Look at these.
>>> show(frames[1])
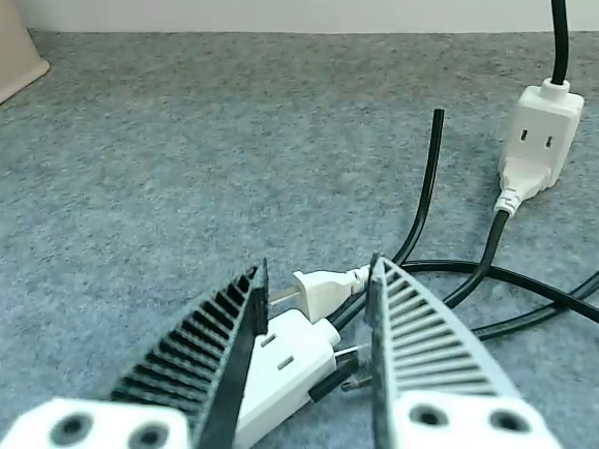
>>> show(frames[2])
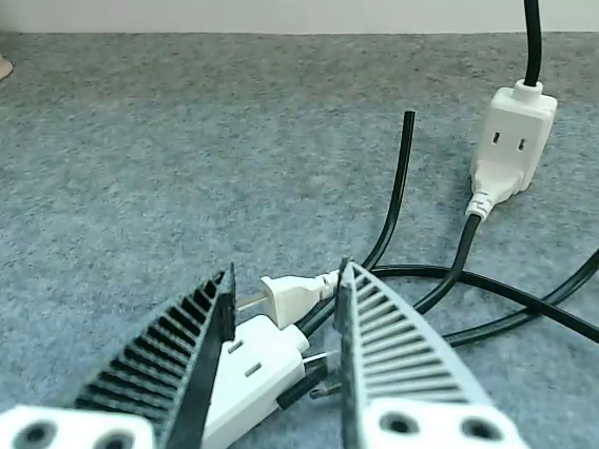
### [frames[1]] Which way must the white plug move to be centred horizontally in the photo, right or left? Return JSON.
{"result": "left"}

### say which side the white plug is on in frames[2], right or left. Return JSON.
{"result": "right"}

